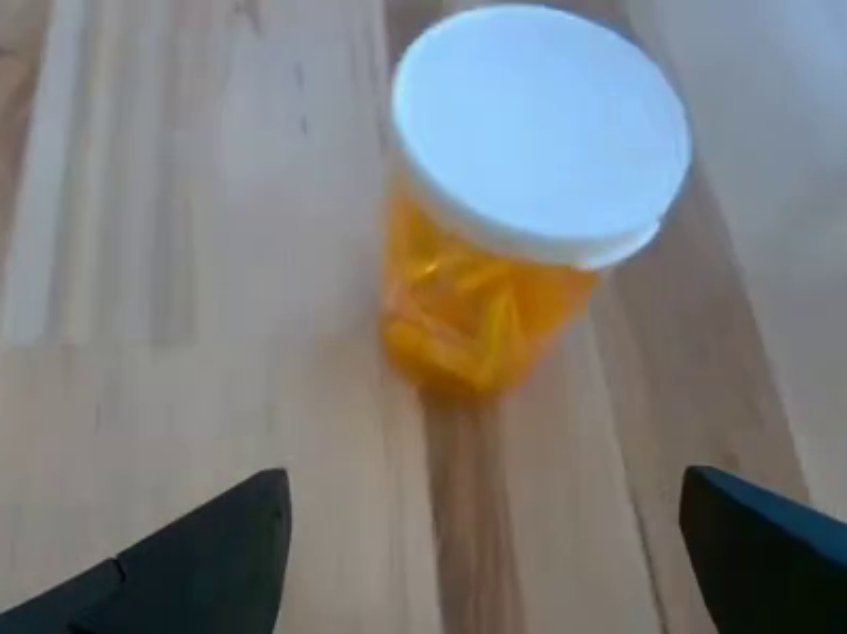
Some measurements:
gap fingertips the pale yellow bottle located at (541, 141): 2.2 in
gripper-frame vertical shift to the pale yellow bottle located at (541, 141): up: 2.1 in
